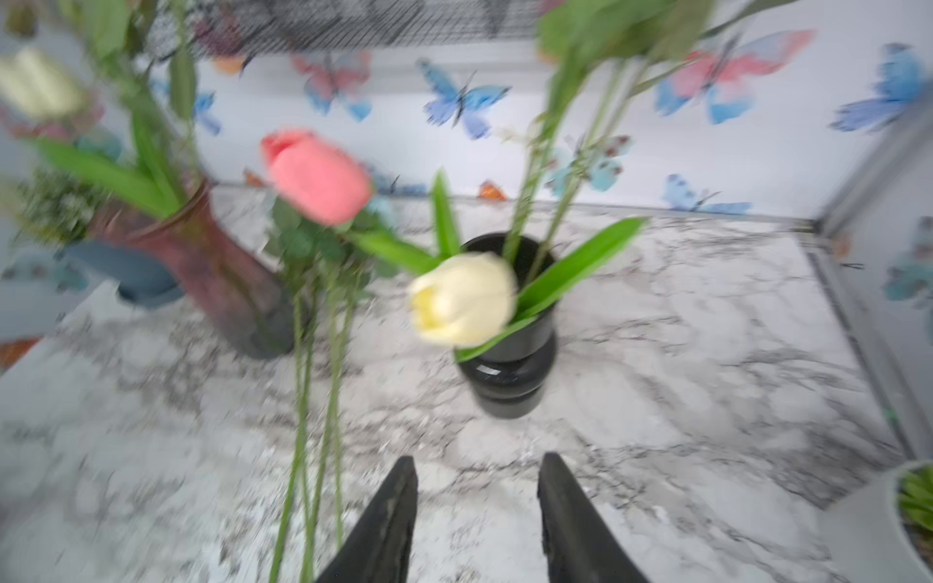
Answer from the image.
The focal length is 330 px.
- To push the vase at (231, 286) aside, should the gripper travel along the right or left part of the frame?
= left
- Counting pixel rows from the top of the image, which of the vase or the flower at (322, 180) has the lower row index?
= the flower
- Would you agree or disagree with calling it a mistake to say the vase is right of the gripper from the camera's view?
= agree
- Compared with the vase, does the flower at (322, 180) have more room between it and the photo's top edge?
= no
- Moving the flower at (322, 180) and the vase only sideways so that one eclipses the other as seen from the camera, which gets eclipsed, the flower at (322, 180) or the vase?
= the vase
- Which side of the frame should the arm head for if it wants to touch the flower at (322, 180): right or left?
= left
